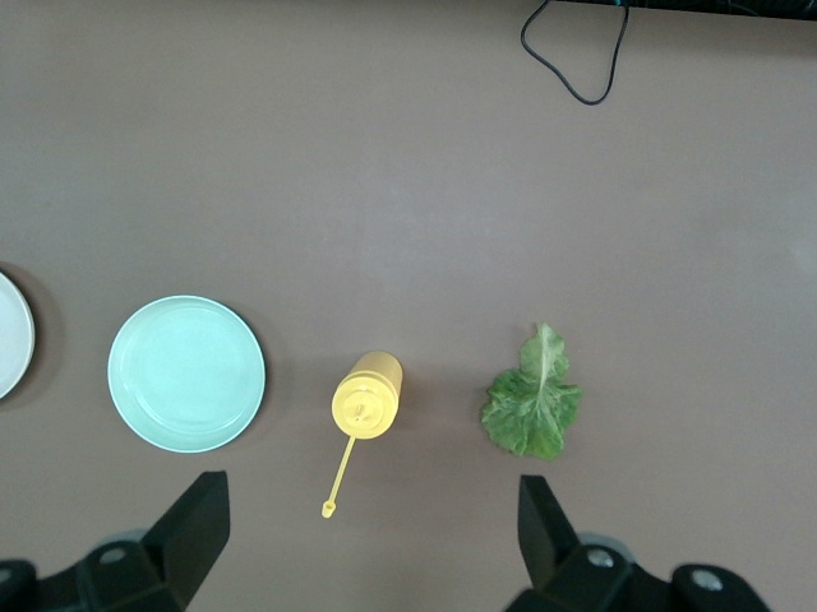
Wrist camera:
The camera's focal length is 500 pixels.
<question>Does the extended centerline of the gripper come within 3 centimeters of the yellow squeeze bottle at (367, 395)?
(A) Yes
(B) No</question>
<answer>B</answer>
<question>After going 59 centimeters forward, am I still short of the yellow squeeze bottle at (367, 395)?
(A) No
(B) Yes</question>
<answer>A</answer>
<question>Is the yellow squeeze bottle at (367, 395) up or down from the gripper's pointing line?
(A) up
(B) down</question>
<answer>B</answer>
